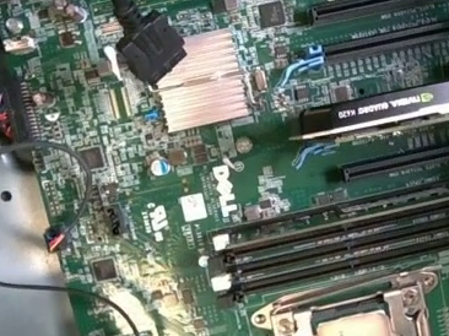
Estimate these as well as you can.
A grasp on the finned heatsink at x=203, y=92 requires a jaw opening of about 42 millimeters.
The image puts the finned heatsink at x=203, y=92 at a depth of 240 millimeters.
